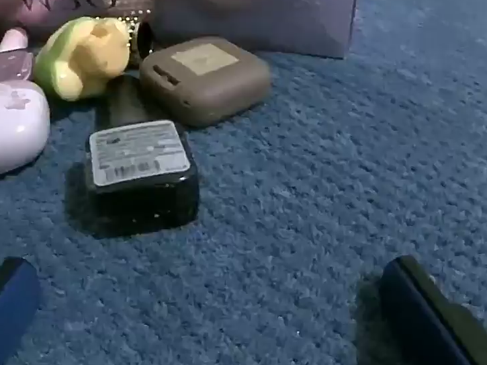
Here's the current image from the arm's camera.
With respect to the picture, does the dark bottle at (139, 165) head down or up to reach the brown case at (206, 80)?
up
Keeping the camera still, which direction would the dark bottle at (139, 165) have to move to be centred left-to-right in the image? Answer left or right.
right
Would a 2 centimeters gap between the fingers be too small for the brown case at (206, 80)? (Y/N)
Y
